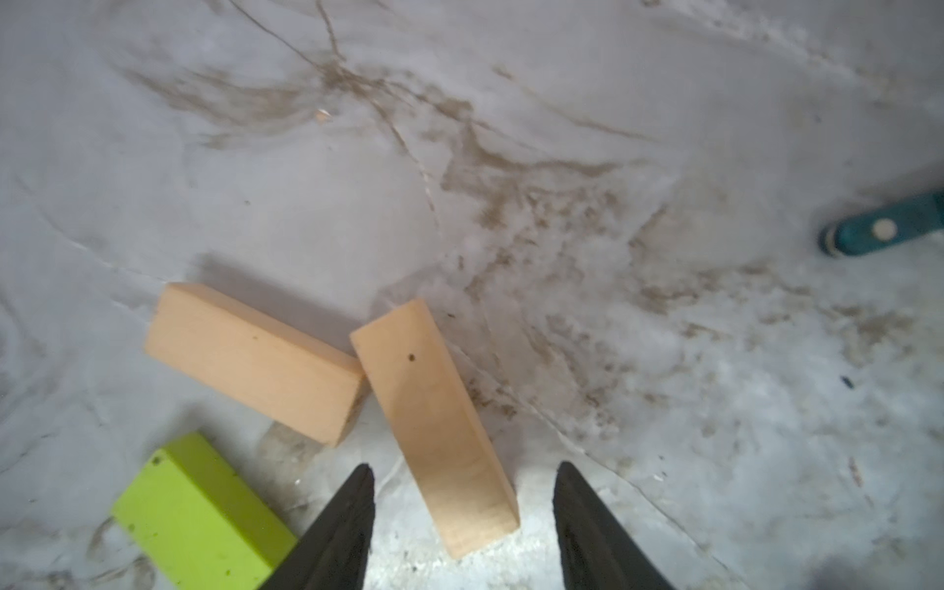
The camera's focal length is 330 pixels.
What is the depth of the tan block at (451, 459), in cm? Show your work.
Actual size ≈ 7.5 cm
Edge pixels: (385, 314), (490, 543)
Apparent size = sqrt((490 - 385)^2 + (543 - 314)^2) = 252 px
Distance = focal length * actual size / apparent size = 330 * 7.5 / 252 = 9.8 cm
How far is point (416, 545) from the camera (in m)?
0.121
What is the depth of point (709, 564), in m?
0.112
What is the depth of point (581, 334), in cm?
11.5
